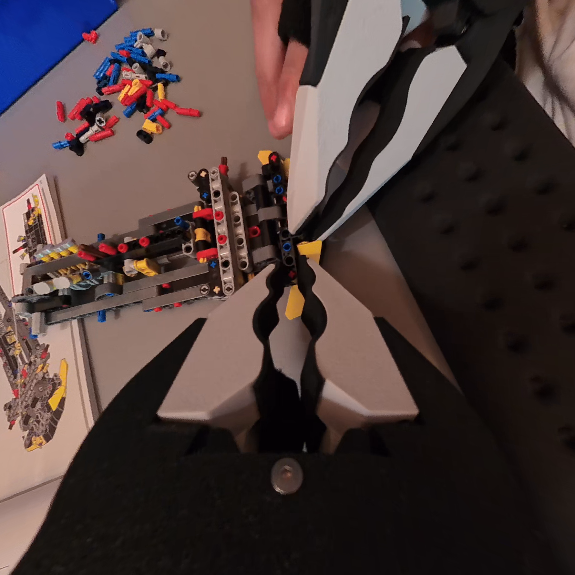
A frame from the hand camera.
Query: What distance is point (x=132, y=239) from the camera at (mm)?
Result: 191
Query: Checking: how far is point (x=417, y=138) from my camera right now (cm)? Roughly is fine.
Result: 13
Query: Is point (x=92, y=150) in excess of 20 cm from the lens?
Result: yes
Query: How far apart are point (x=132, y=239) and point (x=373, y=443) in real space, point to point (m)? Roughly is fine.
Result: 0.20
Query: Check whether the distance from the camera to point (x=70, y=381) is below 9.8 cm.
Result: no
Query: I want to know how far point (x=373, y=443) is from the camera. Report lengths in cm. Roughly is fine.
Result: 6
